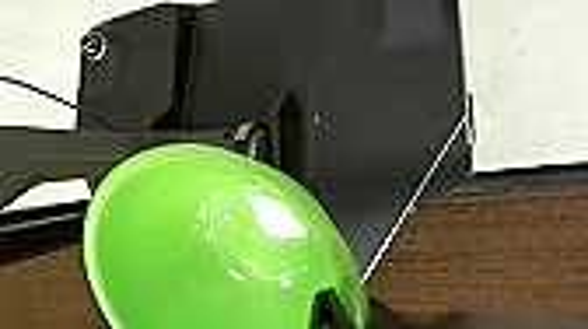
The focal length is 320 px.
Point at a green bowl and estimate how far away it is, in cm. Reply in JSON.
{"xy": [218, 246], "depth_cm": 17.1}
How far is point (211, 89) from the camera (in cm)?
52.3
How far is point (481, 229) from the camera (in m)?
0.63
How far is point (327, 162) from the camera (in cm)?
41.1
